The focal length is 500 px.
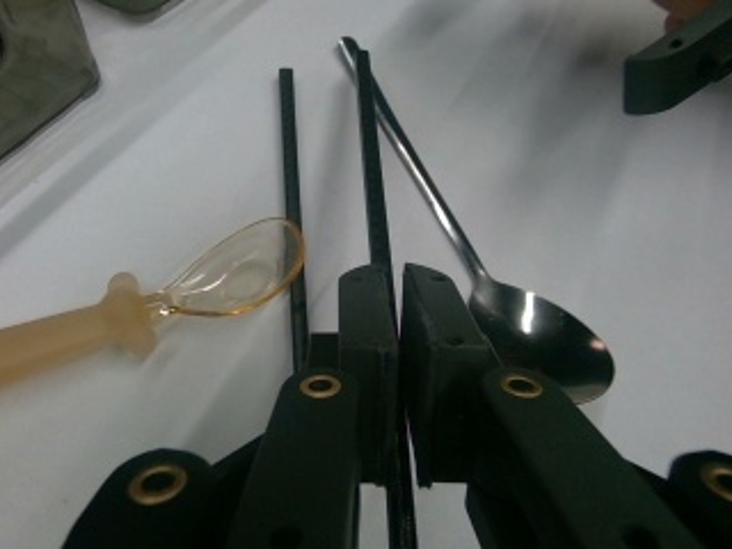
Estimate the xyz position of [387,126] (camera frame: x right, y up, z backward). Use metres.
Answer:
(0.009, 0.061, -0.206)

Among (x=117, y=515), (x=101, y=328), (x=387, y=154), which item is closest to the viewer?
(x=117, y=515)

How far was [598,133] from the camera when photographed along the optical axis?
0.223 m

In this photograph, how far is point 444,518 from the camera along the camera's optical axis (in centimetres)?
13.1

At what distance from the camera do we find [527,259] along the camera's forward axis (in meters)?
0.182

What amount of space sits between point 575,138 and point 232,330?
16.7cm

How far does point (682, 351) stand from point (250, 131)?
175 millimetres

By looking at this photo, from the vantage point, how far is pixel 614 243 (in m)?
0.192

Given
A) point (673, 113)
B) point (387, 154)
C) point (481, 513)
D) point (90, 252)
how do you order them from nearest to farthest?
point (481, 513) < point (90, 252) < point (387, 154) < point (673, 113)

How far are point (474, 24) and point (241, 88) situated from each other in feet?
0.415

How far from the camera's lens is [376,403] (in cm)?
7.7

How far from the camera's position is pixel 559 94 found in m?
0.233

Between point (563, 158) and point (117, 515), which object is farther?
point (563, 158)

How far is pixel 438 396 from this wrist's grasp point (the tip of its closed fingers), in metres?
0.040

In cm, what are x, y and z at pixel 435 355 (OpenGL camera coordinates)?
(1.0, -1.2, -7.5)

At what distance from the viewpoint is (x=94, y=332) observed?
0.447 ft

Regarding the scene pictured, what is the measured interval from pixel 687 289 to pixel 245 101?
0.184m

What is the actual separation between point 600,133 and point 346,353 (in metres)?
0.196

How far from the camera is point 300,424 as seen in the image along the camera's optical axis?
0.200ft

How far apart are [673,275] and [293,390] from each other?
0.568 ft

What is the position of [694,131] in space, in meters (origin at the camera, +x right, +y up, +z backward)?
(0.150, 0.066, -0.233)

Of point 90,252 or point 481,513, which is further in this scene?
point 90,252

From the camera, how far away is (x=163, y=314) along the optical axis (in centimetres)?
14.5

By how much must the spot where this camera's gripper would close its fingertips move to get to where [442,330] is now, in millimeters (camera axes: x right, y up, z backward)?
(7, -1, 35)

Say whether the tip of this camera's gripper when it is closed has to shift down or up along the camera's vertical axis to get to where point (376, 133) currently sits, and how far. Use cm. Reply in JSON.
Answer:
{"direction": "up", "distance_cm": 6.2}

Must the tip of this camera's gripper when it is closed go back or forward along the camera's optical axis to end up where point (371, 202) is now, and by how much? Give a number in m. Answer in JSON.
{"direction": "forward", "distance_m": 0.056}

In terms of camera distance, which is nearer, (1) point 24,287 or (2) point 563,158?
(1) point 24,287
